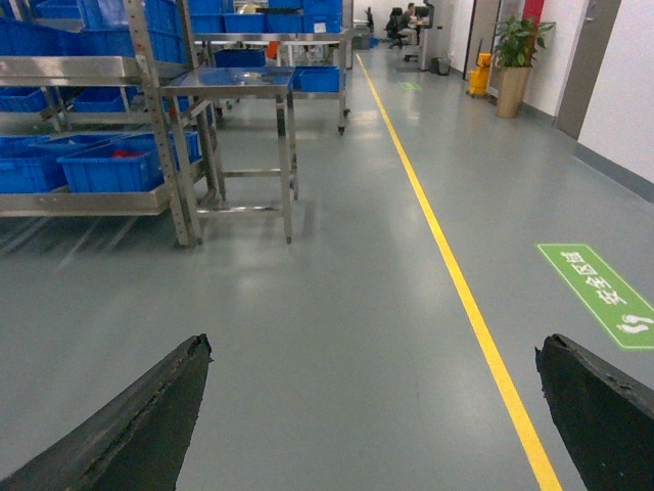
Input: What is the distance between the camera and pixel (18, 187)? Tell me briefly.
Output: Looks like 1.8 m.
Input: Let me know the depth of pixel (124, 53). Answer in a sentence.
Output: Its depth is about 1.9 m.
Input: Check whether the distance from the camera to pixel (554, 265) is below 1 m. Write 1 for yes and 0 for no.
Output: 0
Input: Relative to the camera, is pixel (472, 407) nearer than pixel (280, 215)? Write 1 for yes and 0 for no.
Output: 1
Input: Which is further into the scene, pixel (572, 268) or pixel (461, 429)? Answer in a sentence.
Output: It would be pixel (572, 268).
